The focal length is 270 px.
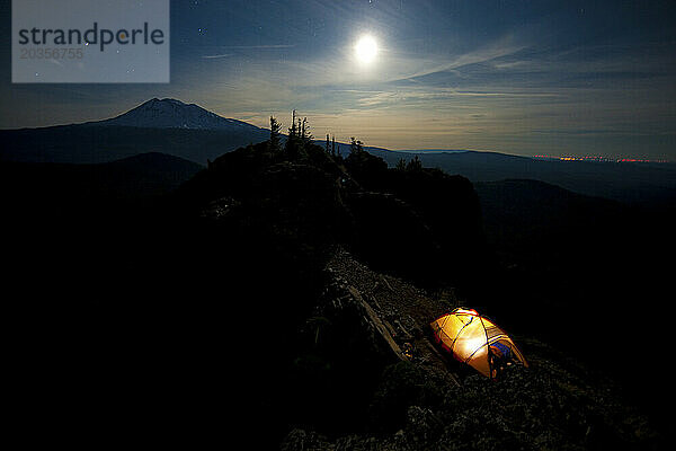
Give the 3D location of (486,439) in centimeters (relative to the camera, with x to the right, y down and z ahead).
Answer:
(277, 400, 514)

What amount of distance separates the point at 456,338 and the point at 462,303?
23.8 ft

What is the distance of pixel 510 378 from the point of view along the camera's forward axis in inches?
264

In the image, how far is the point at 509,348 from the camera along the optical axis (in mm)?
11172

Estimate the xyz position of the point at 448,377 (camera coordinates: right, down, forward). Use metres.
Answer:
(3.65, 4.98, 9.03)

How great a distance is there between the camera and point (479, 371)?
33.8 feet

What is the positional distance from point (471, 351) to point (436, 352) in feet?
4.75

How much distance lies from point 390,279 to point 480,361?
20.2ft

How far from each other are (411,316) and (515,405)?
22.8ft

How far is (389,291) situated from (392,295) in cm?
28

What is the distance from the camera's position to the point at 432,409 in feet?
20.2

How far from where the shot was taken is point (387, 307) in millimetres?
12289

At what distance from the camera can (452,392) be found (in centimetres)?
649

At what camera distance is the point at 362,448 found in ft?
18.6

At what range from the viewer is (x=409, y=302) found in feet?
46.4

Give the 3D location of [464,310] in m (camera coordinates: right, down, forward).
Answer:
(5.91, 3.96, 12.80)

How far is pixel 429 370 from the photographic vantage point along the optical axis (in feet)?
28.9

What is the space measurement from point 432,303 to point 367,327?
8549 mm
